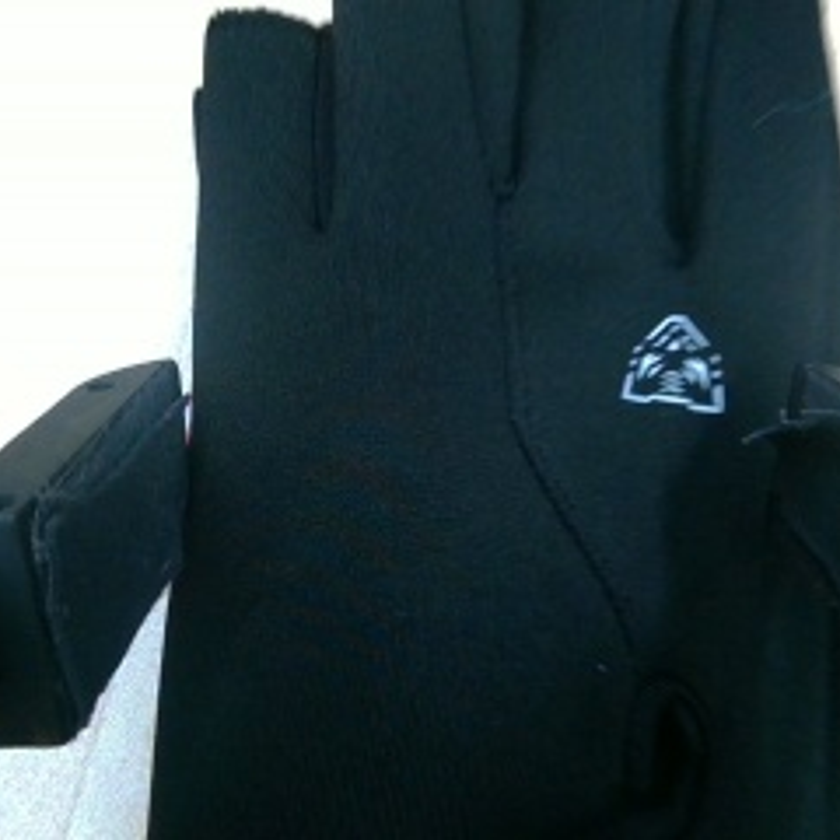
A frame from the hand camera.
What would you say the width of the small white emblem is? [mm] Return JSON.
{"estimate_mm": 14}

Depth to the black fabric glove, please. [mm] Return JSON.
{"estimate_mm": 103}

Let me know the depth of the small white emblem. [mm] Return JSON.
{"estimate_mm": 118}

